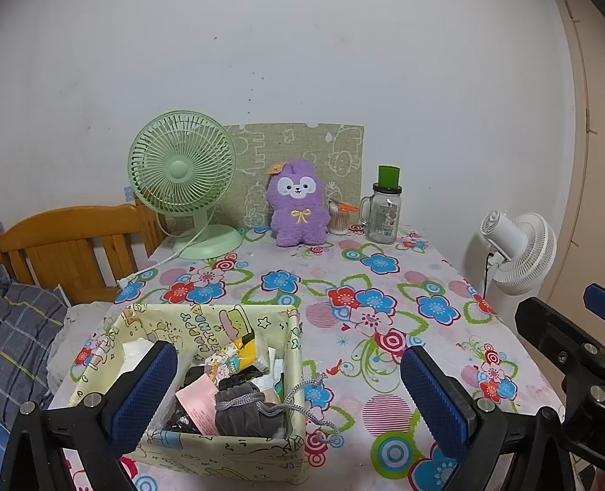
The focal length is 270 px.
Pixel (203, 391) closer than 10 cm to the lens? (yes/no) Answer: no
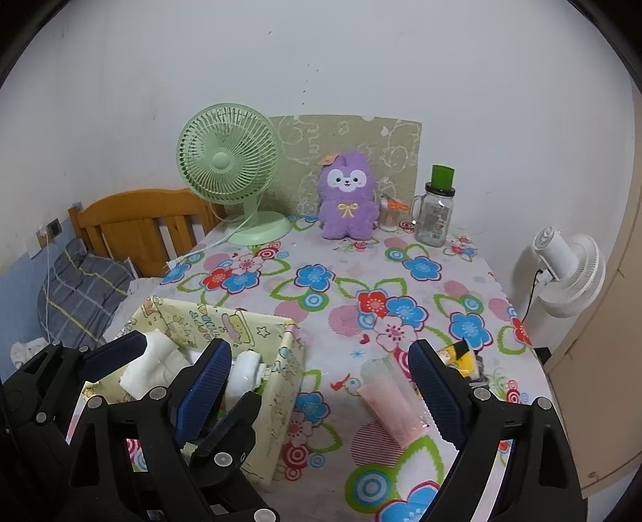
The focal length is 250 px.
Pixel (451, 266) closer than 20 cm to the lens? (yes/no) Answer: no
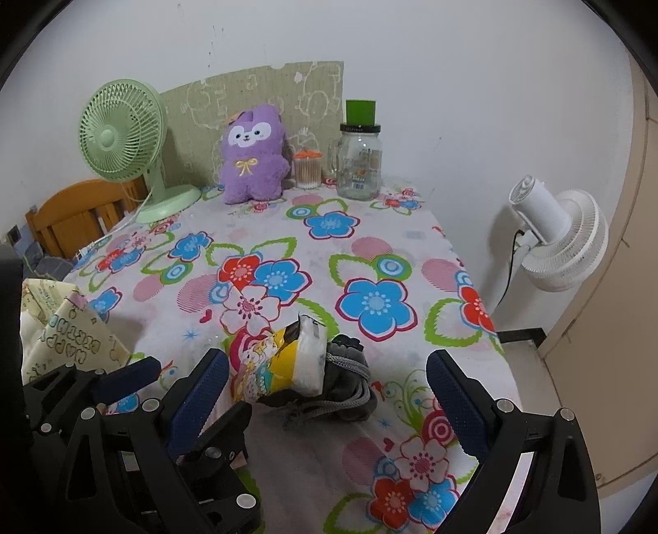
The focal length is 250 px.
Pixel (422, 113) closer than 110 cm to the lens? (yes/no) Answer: yes
